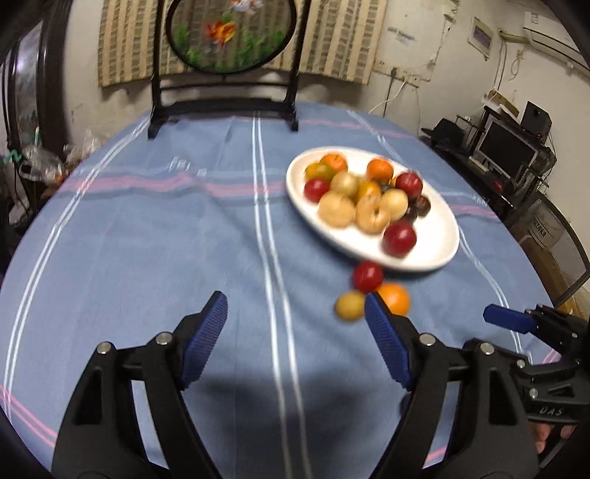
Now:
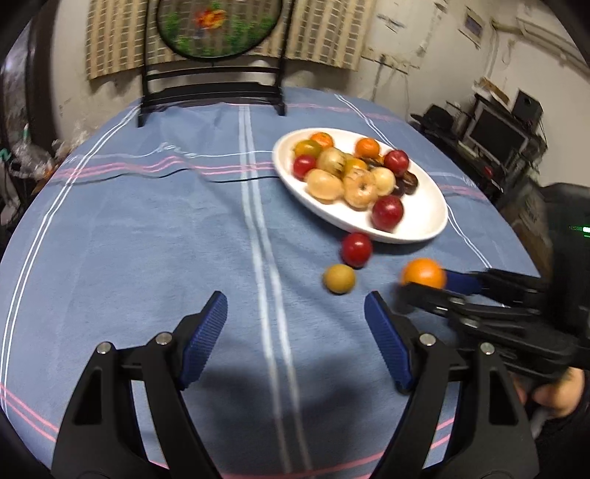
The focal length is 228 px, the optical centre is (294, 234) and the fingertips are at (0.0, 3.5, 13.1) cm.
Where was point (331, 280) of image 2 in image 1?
[341, 309]
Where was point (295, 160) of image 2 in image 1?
[307, 184]
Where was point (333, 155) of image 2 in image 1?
[346, 178]
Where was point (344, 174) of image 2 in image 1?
[357, 198]
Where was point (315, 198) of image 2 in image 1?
[326, 223]
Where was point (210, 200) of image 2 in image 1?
[221, 222]
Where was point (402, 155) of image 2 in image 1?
[414, 178]
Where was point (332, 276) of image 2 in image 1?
[342, 305]
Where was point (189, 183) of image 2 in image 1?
[200, 203]
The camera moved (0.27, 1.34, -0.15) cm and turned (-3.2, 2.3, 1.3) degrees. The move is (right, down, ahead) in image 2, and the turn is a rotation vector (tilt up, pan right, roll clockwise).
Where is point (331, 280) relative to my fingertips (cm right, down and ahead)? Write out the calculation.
Same point in image 1: (341, 309)
Lens distortion: too large to triangulate
Depth by eye ≈ 18.4 cm
Right of the camera = (x − centre x) × depth / focal length = (331 − 294) × 18.4 / 228 = 3.0 cm
Down from the camera = (y − centre y) × depth / focal length = (280 − 234) × 18.4 / 228 = 3.7 cm
Offset = (right, down, depth) − fingertips = (3.0, 3.7, 18.4) − (0.0, 3.5, 13.1) = (3.0, 0.2, 5.3) cm
Between the fingers? no
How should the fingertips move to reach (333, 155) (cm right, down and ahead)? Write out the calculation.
Same point in image 1: (346, 178)
Lens distortion: small
Corrected for the turn = (346, 178) rotated by (3.2, -2.3, -1.3) degrees = (336, 164)
Parallax in y = 164 − 155 = 9 px, too small to triangulate
Depth by eye ≈ 26.5 cm
Right of the camera ≈ 4.8 cm
Down from the camera ≈ -9.8 cm
Offset = (right, down, depth) − fingertips = (4.8, -9.8, 26.5) − (0.0, 3.5, 13.1) = (4.8, -13.3, 13.4) cm
Between the fingers? no
